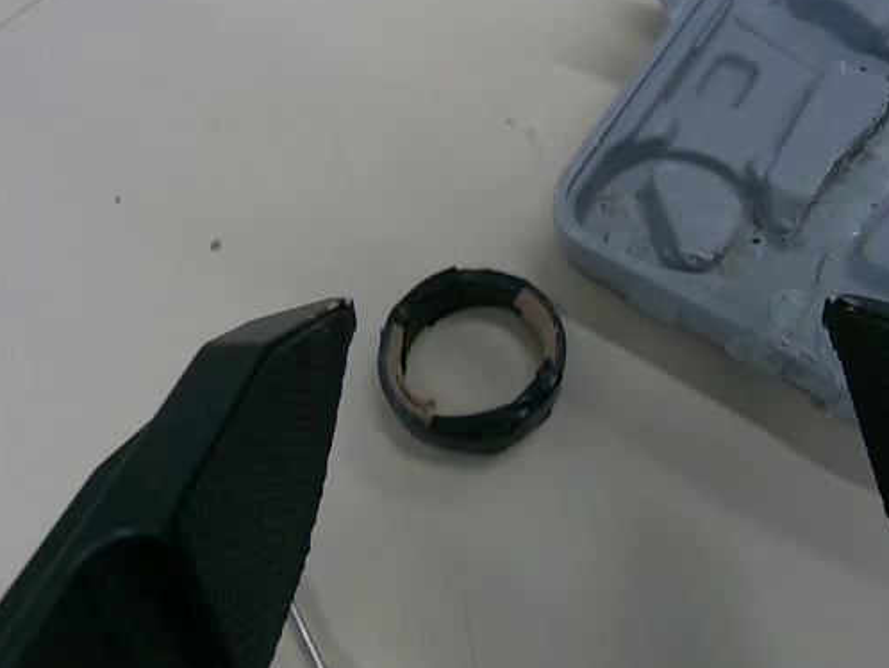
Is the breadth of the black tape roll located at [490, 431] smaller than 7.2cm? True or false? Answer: true
